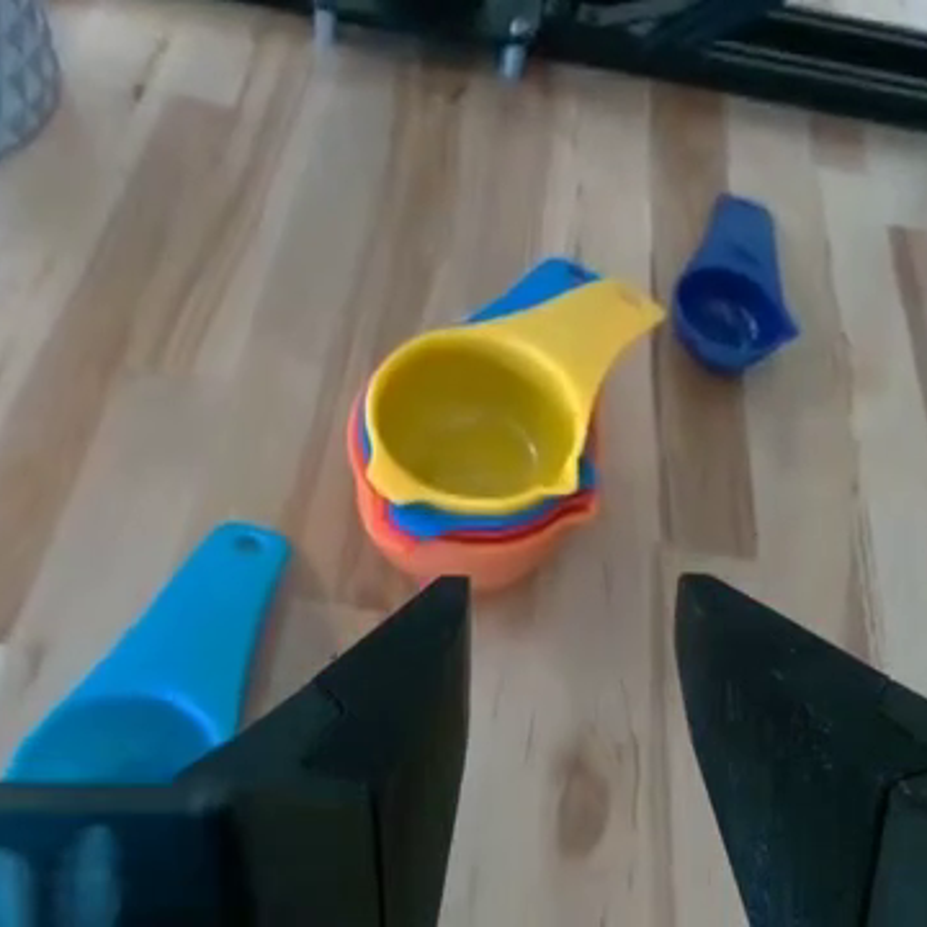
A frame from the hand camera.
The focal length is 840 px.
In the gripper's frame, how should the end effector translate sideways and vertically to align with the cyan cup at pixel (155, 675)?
11.9 cm left, 9.1 cm down.
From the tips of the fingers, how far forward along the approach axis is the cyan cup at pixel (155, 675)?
About 12.2 cm.
